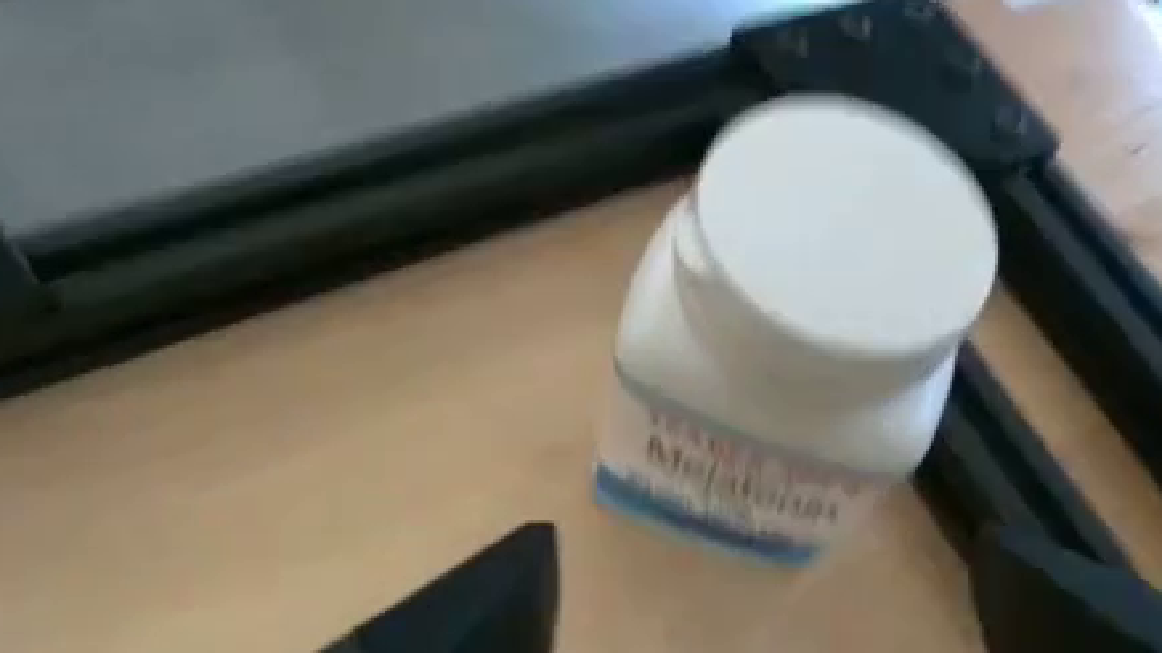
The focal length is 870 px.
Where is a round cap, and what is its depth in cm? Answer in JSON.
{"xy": [847, 226], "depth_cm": 10.7}
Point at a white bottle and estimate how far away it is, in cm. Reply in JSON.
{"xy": [813, 280], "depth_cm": 10.2}
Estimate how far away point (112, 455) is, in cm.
15.8
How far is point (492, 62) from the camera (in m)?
1.32
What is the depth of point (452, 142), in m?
0.18
